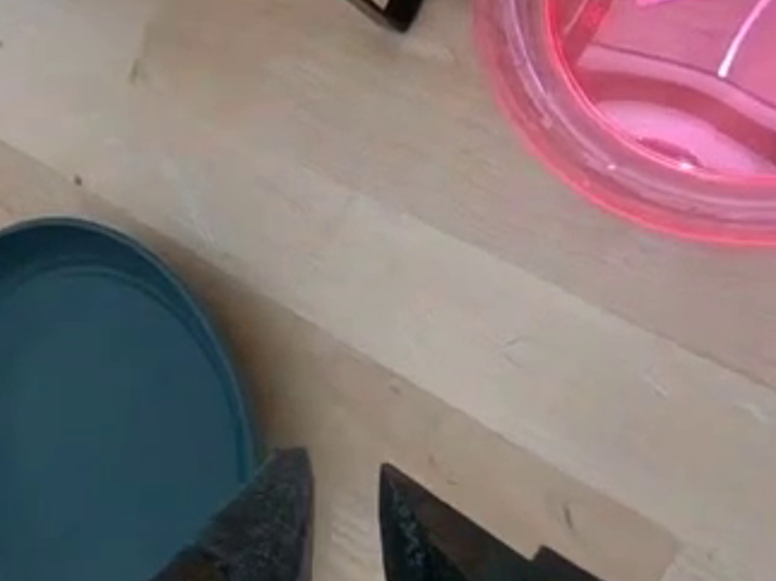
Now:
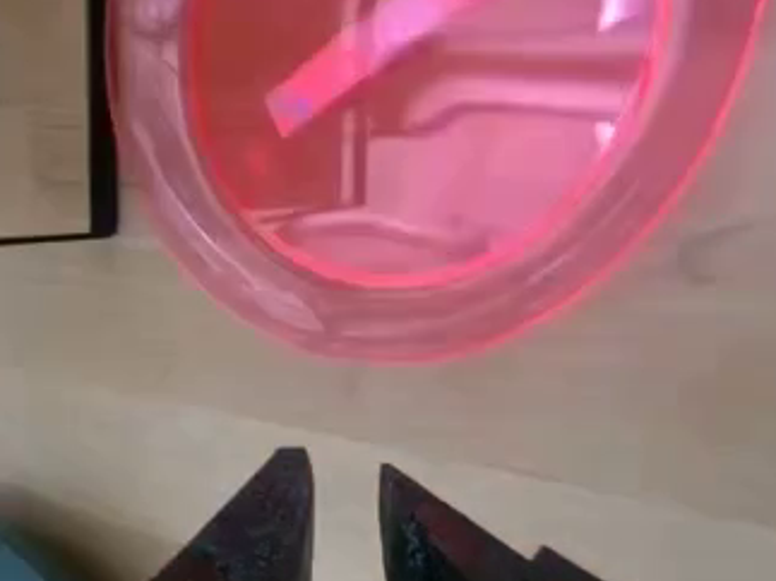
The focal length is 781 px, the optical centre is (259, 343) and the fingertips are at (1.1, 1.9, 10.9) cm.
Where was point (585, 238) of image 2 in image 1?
out of view
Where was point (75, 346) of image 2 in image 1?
[303, 125]
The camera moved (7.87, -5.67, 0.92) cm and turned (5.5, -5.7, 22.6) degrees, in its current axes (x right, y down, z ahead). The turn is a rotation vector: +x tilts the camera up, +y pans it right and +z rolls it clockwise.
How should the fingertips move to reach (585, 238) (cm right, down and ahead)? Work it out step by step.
In image 1: out of view, so can't triangulate
Depth by eye ≈ 16.4 cm
Right of the camera = (x - centre x) · depth / focal length = (585 - 259) · 16.4 / 781 = 6.8 cm
Down from the camera = (y - centre y) · depth / focal length = (238 - 343) · 16.4 / 781 = -2.2 cm
Offset = (right, down, depth) - fingertips = (6.8, -2.2, 16.4) - (1.1, 1.9, 10.9) = (5.7, -4.1, 5.5) cm
Is that point where the fingertips would close? no
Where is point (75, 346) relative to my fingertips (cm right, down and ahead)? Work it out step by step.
In image 1: (303, 125)
Lens distortion: small
Corrected for the turn = (303, 125) rotated by (-5.5, 5.7, -22.6) degrees = (306, 186)
Disparity in x = 306 - 75 = 231 px
Pixels from centre = 306 - 259 = 47 px
Depth = (focal length · move right - pixels from centre · move ahead) / disparity = (781 · 7.87 - 47 · 0.92) / 231 = (6146.47 - 43.24) / 231 = 6103.23 / 231 = 26.4 cm
Right of the camera = (x - centre x) · depth / focal length = (75 - 259) · 26.4 / 781 = -6.2 cm
Down from the camera = (y - centre y) · depth / focal length = (346 - 343) · 26.4 / 781 = 0.1 cm
Offset = (right, down, depth) - fingertips = (-6.2, 0.1, 26.4) - (1.1, 1.9, 10.9) = (-7.3, -1.8, 15.5) cm
Is that point where the fingertips would close? no
